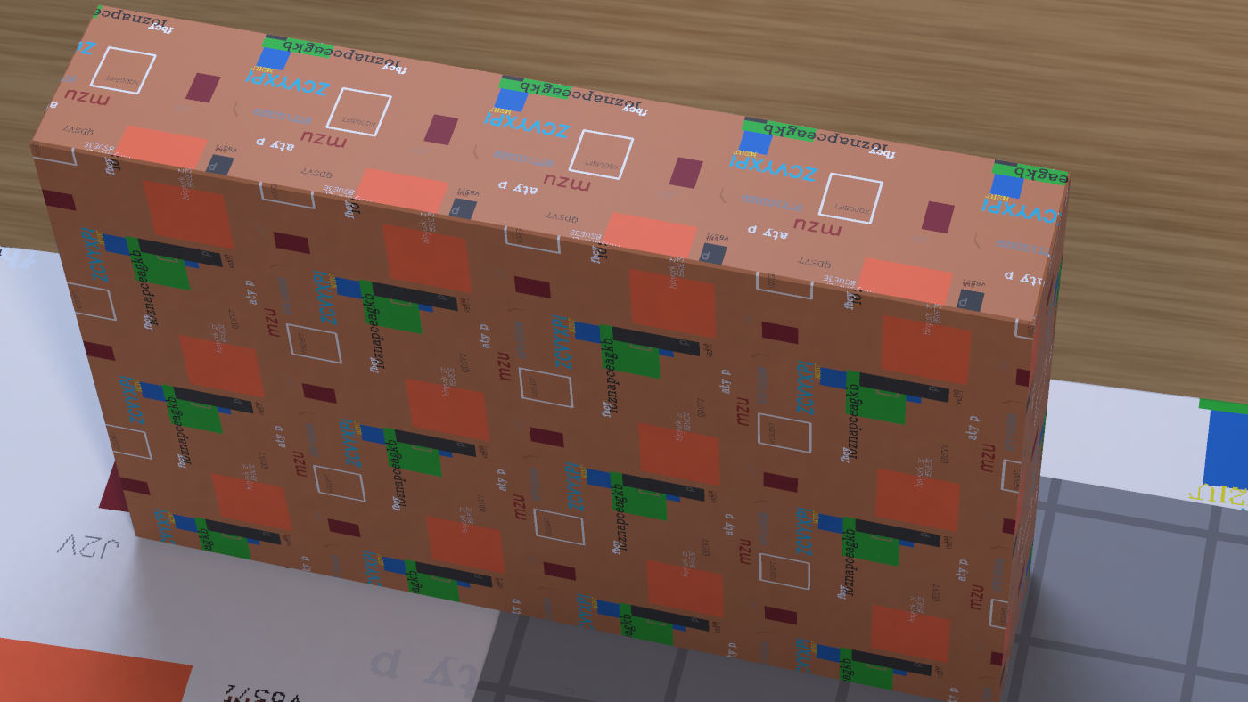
Operator: I need to know: is the surface at (651, 58) over 0.91 metres from the camera? Return a boolean.
Robot: True
Operator: i need the depth for the box at (562, 347)
(in m) Reply in plain English.
Robot: In camera coordinates, the box at (562, 347) has a depth of 0.95 metres.
Operator: Depth-wise, the surface at (890, 53) or the surface at (627, 533): which comes first? Reply in plain English.
Robot: Comparing the surface at (890, 53) and the surface at (627, 533), the smaller distance from the camera belongs to the surface at (627, 533).
Operator: Compared to the surface at (1100, 540), how much farther from the lens is the surface at (1189, 248), in m? Reply in plain English.
Robot: Relative to the camera, the surface at (1189, 248) is deeper than the surface at (1100, 540) by 0.95 metres.
Operator: How far does the surface at (720, 575) lie from the point of view of this shot, in m? Reply in plain English.
Robot: The surface at (720, 575) sits 1.03 metres from the camera.
Operator: What is the depth value of the surface at (695, 15), in m? Reply in plain English.
Robot: The camera sees the surface at (695, 15) at a depth of 2.17 metres.
